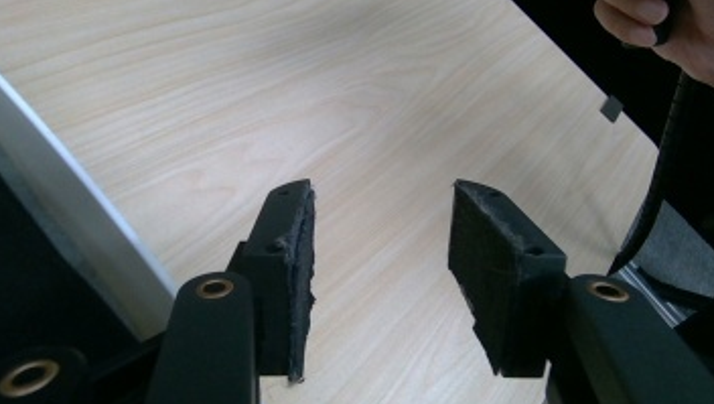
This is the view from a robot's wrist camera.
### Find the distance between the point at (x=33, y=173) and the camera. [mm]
It's roughly 171 mm from the lens.

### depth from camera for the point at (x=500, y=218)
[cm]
Approximately 8.5 cm.

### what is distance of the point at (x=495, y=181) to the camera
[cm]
It's roughly 37.6 cm from the lens.

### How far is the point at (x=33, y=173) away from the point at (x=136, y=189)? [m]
Somewhere around 0.078 m.

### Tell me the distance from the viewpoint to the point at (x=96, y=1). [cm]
Depth: 29.3 cm.

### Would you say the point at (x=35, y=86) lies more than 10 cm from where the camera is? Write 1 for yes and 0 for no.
1

